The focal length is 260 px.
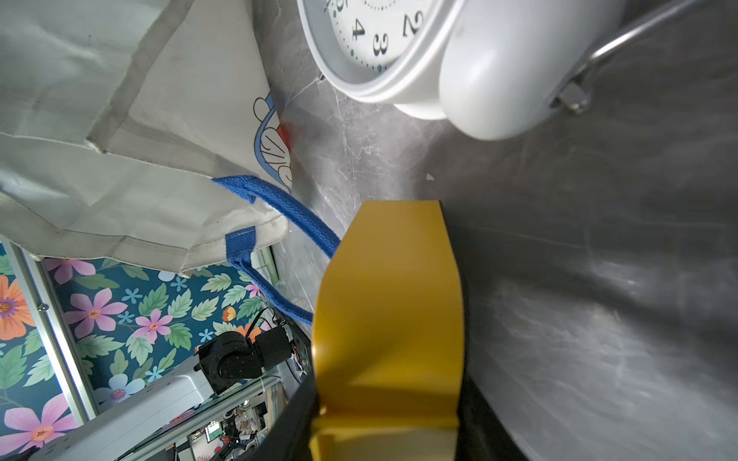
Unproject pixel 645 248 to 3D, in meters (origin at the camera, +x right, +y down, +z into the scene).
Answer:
(0.087, 0.007, 0.084)

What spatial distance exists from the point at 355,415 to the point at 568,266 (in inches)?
3.75

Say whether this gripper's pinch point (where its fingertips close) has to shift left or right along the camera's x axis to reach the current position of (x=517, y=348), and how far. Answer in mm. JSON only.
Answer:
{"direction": "right", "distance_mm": 69}

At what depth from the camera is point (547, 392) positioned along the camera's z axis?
0.406 ft

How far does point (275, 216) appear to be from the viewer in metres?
0.309

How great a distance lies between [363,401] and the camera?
0.070 metres

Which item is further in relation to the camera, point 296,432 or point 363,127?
point 363,127

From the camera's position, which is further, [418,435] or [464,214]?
[464,214]

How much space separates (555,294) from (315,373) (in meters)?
0.102

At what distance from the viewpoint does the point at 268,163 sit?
0.949 ft

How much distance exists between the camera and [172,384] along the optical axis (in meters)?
0.401

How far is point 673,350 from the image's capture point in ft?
0.280

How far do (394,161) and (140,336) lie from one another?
2.685ft

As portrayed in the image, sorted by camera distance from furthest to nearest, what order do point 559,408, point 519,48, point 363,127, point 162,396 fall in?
point 162,396
point 363,127
point 559,408
point 519,48

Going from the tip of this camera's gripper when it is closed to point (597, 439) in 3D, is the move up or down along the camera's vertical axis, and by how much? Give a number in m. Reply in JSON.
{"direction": "down", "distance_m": 0.036}

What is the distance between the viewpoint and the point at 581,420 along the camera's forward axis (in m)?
0.114

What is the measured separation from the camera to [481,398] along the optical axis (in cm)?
7.5

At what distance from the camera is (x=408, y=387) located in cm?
6.7

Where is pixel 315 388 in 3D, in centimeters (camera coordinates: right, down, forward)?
(-1.8, 4.4, 7.4)

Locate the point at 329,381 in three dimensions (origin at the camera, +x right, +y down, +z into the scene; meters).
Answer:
(-0.013, 0.039, 0.069)

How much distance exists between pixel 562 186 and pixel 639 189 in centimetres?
2.2

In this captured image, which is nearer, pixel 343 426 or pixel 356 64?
pixel 343 426

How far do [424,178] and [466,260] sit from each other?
5.0cm

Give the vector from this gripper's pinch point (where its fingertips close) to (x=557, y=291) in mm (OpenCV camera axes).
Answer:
(75, -24, 15)

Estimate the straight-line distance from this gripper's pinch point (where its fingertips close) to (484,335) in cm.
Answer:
7.8

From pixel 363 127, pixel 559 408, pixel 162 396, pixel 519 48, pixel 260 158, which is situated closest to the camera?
pixel 519 48

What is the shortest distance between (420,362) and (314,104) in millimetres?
228
